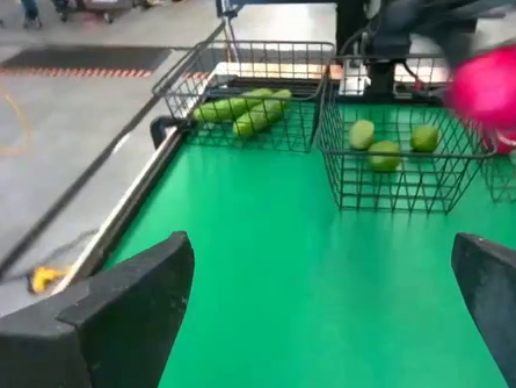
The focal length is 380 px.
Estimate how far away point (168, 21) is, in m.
3.886
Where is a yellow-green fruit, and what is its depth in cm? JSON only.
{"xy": [423, 142], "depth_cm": 63.9}
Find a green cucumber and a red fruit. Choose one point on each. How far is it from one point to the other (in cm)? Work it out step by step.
Green cucumber: at (263, 114), depth ≈ 71.1 cm
Red fruit: at (499, 90), depth ≈ 25.7 cm
Difference across the image ≈ 20.6 cm
Depth difference = 71.1 - 25.7 = 45.4 cm
Straight-line distance = sqrt(difference across the image^2 + depth difference^2) = sqrt(20.6^2 + 45.4^2) = 49.9 cm
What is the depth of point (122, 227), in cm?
55.2
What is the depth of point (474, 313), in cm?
9.6
